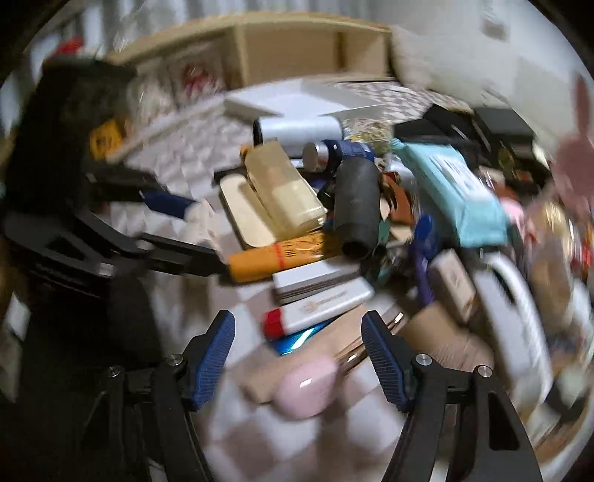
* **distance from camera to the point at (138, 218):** 26.1 centimetres
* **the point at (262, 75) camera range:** 71.5 centimetres
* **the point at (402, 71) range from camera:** 69.9 centimetres
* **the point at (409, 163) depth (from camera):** 20.5 centimetres
